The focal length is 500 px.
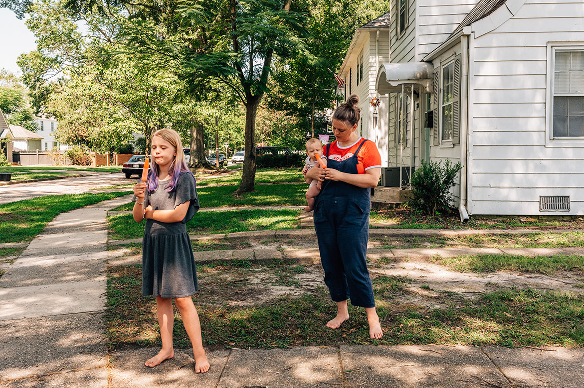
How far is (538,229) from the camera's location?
8588 mm

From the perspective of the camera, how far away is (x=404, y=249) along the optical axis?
7158 mm

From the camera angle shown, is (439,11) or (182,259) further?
(439,11)

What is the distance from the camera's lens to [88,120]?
142 ft

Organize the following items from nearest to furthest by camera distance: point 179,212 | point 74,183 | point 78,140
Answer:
point 179,212 → point 74,183 → point 78,140

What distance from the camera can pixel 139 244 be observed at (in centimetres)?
792

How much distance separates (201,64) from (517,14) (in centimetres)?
704

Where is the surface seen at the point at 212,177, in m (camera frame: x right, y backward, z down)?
(-4.32, -27.13, -0.89)

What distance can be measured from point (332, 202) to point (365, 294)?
30.1 inches

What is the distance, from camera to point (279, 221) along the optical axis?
9665mm

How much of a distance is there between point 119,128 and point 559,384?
83.9 ft

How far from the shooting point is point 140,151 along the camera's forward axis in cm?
5183

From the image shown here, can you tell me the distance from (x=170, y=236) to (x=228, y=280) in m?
2.38

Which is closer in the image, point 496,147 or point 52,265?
point 52,265

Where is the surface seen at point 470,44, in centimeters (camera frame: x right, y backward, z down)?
(332, -930, -279)

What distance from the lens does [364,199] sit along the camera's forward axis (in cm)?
396

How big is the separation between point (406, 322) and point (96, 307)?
293 centimetres

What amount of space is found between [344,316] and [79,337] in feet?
7.18

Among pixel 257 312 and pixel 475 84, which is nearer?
pixel 257 312

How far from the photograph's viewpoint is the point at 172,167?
355cm

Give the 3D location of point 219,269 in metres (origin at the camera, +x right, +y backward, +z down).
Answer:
(-0.92, -6.32, 0.95)

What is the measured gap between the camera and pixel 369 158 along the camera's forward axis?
3.90m

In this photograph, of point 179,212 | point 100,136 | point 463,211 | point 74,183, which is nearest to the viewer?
point 179,212
